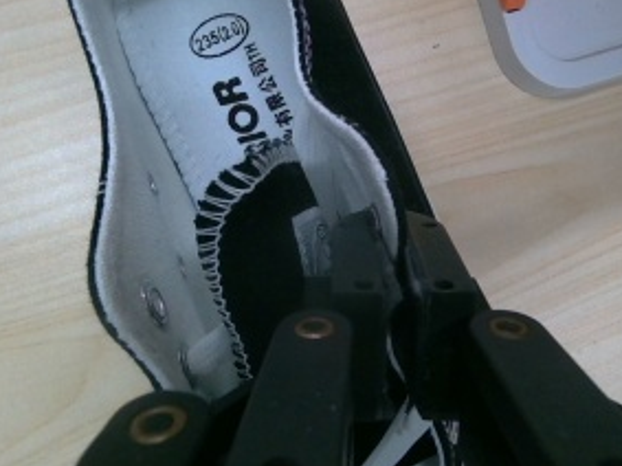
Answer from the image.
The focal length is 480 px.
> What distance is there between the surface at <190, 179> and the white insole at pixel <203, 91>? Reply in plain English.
The distance separating the surface at <190, 179> and the white insole at pixel <203, 91> is roughly 28 mm.
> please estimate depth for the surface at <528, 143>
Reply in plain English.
The camera sees the surface at <528, 143> at a depth of 167 mm.
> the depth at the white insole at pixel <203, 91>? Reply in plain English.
The white insole at pixel <203, 91> has a depth from the camera of 150 mm.
